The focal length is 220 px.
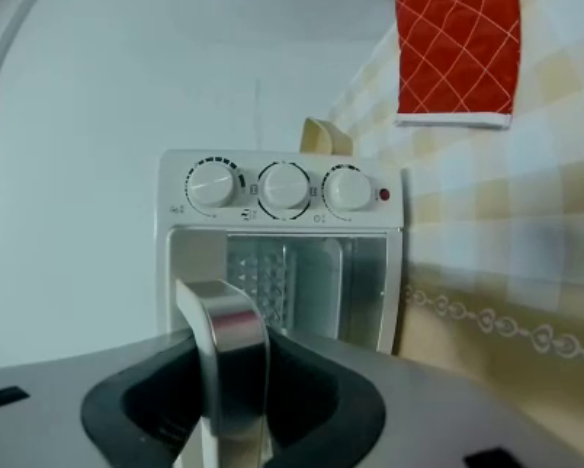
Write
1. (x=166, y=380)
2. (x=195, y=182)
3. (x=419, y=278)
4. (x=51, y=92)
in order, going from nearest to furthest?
(x=166, y=380)
(x=195, y=182)
(x=419, y=278)
(x=51, y=92)

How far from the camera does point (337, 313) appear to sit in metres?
0.24

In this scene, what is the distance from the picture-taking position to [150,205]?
499 mm

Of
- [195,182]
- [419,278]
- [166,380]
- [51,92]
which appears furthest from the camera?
[51,92]

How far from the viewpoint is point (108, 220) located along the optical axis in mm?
466

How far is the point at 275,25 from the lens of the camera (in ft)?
1.87

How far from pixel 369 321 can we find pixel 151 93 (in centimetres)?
75.3

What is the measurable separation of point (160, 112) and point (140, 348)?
0.66 meters

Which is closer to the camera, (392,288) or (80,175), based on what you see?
(392,288)

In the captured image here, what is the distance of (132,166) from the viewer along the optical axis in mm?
482

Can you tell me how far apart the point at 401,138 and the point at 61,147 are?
86.5 cm

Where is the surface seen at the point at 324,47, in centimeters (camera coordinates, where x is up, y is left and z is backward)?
(61.1, -14.2, -60.7)

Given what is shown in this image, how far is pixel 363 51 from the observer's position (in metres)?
0.64

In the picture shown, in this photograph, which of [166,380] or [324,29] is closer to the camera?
[166,380]

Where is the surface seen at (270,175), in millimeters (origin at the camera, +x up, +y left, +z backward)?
(50, 17, -181)

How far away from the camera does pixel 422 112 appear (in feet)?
0.66

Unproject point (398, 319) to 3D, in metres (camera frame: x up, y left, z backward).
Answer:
(-0.102, -0.133, -0.261)

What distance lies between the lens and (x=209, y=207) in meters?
0.18

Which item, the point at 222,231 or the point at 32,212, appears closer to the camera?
the point at 222,231

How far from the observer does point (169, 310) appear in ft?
0.52

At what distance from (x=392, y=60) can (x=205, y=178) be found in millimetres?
282

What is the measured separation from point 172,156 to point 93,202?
0.53m

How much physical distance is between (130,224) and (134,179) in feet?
0.42
